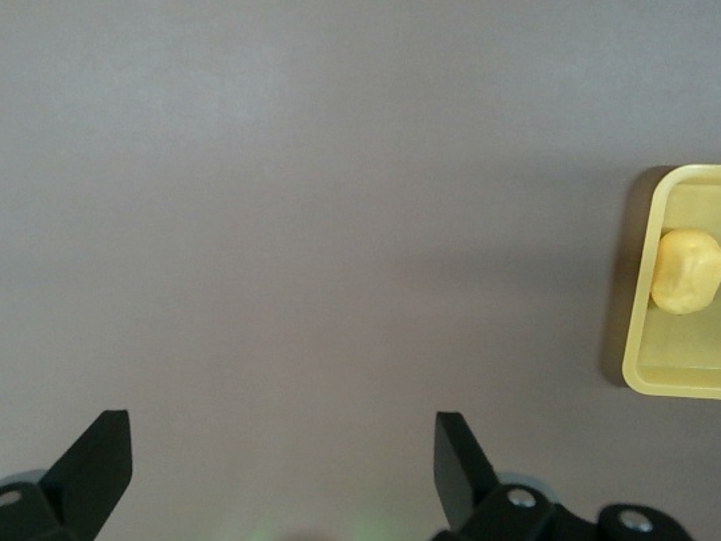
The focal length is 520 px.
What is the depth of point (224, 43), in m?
0.566
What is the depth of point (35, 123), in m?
0.611
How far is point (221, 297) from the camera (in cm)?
63.8
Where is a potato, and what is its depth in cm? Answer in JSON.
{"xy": [687, 269], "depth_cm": 53.2}
